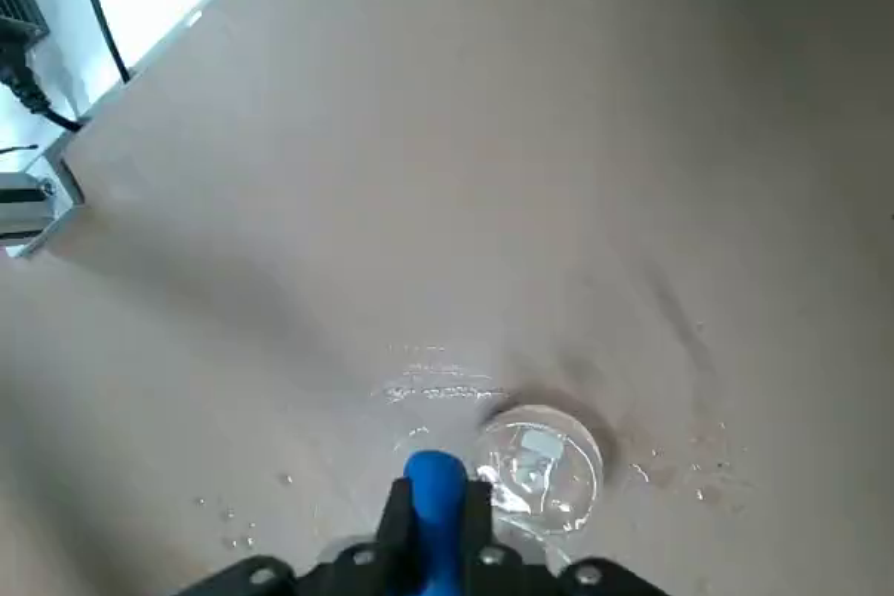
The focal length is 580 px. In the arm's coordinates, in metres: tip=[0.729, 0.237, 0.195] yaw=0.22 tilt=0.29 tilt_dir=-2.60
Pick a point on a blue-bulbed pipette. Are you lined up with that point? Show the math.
Blue-bulbed pipette: pixel (433, 519)
Going straight down, the gripper lands at: (551, 335)
Gap right in the picture ≈ 0.004 m
Gap up in the picture ≈ 0.008 m (measured parallel to the ground, though from here the point appears below the landing spot)
Picture right, in the arm's axes = (cos(yaw), sin(yaw)) = (cos(0.22), sin(0.22)) = (0.976, 0.218)
Picture up, in the arm's axes = (-sin(yaw), cos(yaw)) = (-0.218, 0.976)
Move = gap right × picture right + gap up × picture up = 0.004 × (0.976, 0.218) + 0.008 × (-0.218, 0.976) = (0.002, 0.009) m
Goal = tip + move = (0.729, 0.237) + (0.002, 0.009) = (0.731, 0.246) m
Length of the move = √(0.002² + 0.009²) = 0.009 m
Lined up (within 0.02 m)? 0.009 < 0.02, so yes
